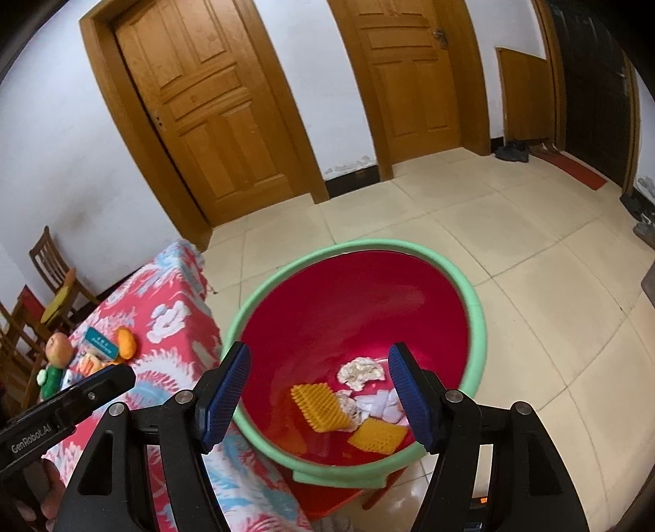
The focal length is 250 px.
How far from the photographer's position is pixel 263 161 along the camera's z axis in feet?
4.916

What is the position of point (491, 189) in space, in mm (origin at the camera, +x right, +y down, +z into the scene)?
(975, -521, 1146)

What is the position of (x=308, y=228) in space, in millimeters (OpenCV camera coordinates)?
(-75, -282, 1360)

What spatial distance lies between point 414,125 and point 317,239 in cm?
114.0

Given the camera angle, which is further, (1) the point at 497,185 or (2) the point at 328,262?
(1) the point at 497,185

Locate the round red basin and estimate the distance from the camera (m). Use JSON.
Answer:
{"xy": [477, 315], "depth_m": 0.165}

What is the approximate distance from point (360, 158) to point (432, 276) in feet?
4.486

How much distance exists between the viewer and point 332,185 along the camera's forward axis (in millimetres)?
1467

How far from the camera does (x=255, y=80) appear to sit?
111.4 centimetres

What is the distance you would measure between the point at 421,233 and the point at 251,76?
1.312 metres

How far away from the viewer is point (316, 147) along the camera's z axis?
4.253 ft

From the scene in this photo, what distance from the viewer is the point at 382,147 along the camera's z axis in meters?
1.358

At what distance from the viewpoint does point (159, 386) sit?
0.198m

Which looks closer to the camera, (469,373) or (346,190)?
(469,373)

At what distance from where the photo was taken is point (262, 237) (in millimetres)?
1452

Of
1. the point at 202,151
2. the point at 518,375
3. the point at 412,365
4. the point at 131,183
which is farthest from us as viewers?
the point at 202,151

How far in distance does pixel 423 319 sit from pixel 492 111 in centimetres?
191.8

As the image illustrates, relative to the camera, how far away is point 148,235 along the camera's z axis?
1398 millimetres
